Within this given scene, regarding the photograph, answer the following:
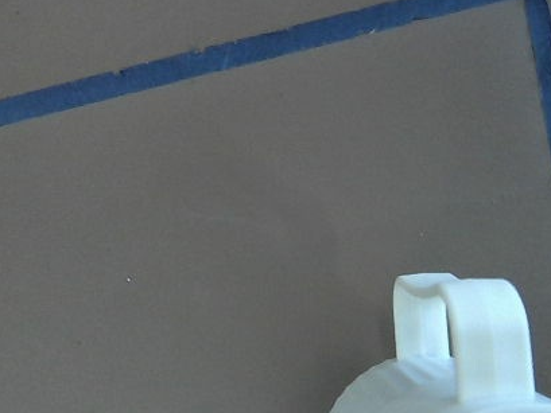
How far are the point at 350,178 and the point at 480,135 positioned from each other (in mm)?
56

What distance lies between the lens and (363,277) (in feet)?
0.854

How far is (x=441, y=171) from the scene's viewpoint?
0.838ft

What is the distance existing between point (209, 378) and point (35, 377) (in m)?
0.072

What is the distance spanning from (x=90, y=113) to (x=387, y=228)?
0.127 metres

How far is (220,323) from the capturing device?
0.261 meters

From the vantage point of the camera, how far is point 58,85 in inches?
9.76

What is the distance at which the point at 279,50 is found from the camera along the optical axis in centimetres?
24.8

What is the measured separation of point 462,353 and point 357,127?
105mm

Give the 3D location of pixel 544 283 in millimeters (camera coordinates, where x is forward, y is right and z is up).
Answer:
(262, 115, -33)

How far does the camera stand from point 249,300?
261mm

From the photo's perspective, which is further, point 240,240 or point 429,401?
point 240,240

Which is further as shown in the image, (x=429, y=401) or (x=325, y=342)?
(x=325, y=342)

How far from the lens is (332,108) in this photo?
9.89 inches

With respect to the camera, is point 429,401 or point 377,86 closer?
point 429,401

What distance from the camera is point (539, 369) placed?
26.7 centimetres

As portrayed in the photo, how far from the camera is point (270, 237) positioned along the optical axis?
0.844ft

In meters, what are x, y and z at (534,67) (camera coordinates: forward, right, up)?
(0.251, 0.104, 0.056)

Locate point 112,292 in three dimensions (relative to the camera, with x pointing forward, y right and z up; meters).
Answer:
(0.259, -0.067, -0.035)

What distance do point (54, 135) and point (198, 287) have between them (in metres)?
0.083
